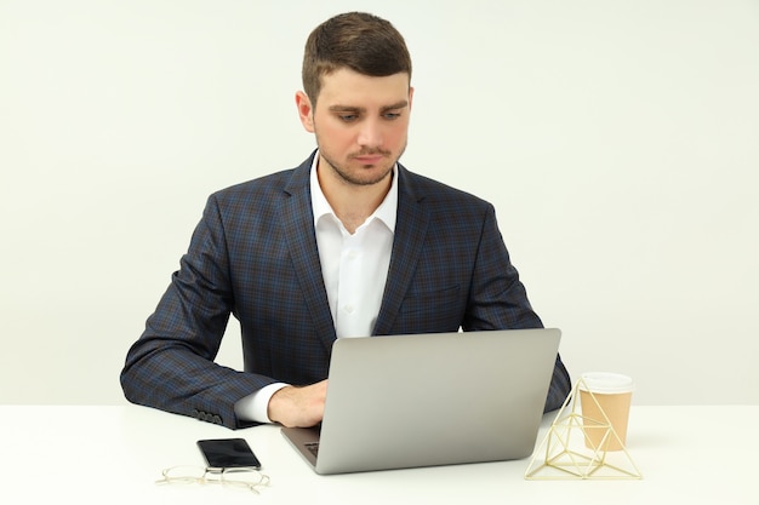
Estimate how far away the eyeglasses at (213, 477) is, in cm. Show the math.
Edge pixels: (160, 475), (271, 482)
Real size parallel to the image plane ≈ 17.5 cm
Size in pixels = √((271 − 160)² + (482 − 475)²) = 111 px
Focal length ≈ 1060 px
Distance = focal length × real size ÷ size in pixels = 1060 × 17.5 ÷ 111 = 167.1 cm
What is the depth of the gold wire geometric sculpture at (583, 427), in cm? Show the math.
Edge pixels: (524, 475), (642, 474)
Real size parallel to the image plane ≈ 20.1 cm
Size in pixels = √((642 − 524)² + (475 − 474)²) = 118 px
Distance = focal length × real size ÷ size in pixels = 1060 × 20.1 ÷ 118 = 180.6 cm
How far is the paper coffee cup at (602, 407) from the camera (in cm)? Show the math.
Edge pixels: (606, 372), (606, 451)
Real size parallel to the image plane ≈ 13.9 cm
Size in pixels = 451 − 372 = 79 px
Distance = focal length × real size ÷ size in pixels = 1060 × 13.9 ÷ 79 = 186.5 cm
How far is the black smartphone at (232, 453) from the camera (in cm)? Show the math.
Edge pixels: (196, 442), (260, 467)
Real size parallel to the image plane ≈ 11.5 cm
Size in pixels = √((260 − 196)² + (467 − 442)²) = 69 px
Distance = focal length × real size ÷ size in pixels = 1060 × 11.5 ÷ 69 = 176.7 cm
